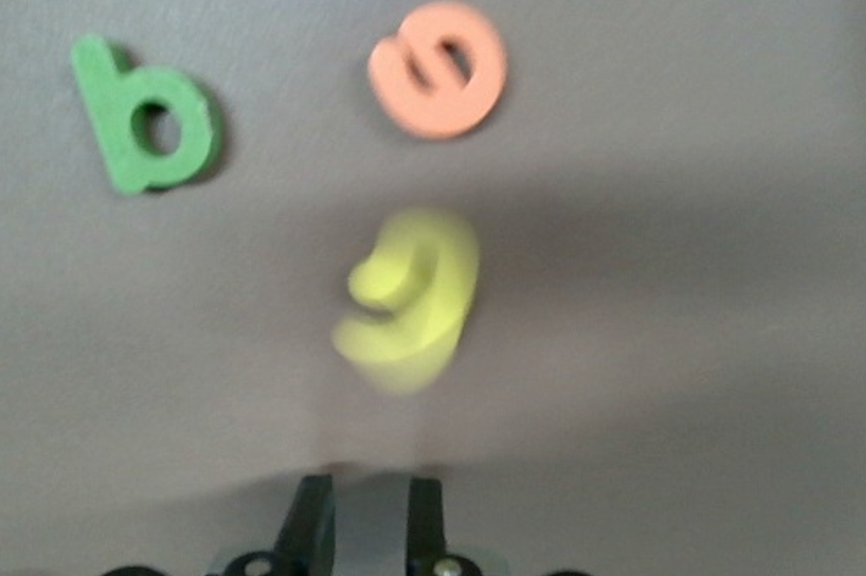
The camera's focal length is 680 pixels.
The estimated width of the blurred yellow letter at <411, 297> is 3 centimeters.
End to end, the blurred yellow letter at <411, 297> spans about 4 centimeters.
